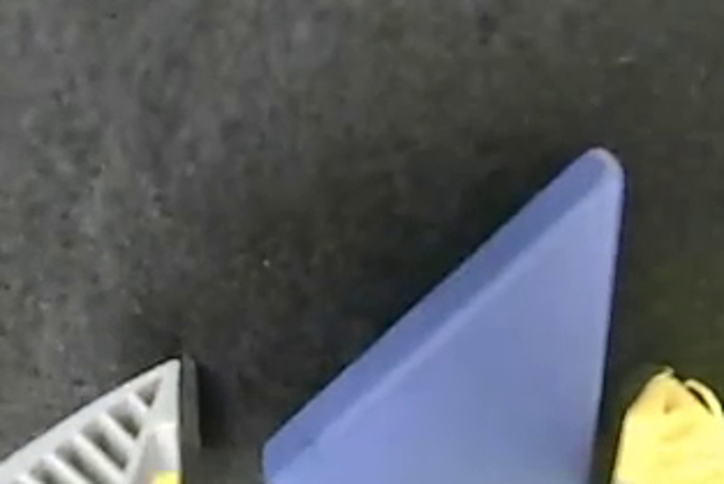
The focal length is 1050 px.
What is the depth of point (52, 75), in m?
0.095
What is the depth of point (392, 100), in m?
0.096
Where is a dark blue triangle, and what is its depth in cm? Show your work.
Position in the image: (477, 468)
Edges: (321, 391), (597, 423)
Span in the image = √((597 - 321)² + (423 - 391)²) = 278 px
True span ≈ 2.7 cm
Depth = focal length × true span / span in the image = 1050 × 2.7 / 278 = 10.2 cm
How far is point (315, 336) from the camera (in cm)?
10.7
